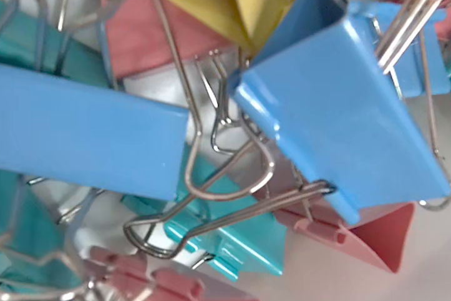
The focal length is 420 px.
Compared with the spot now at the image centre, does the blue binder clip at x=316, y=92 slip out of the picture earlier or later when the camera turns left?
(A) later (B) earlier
B
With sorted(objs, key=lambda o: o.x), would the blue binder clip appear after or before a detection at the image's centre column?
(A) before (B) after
B
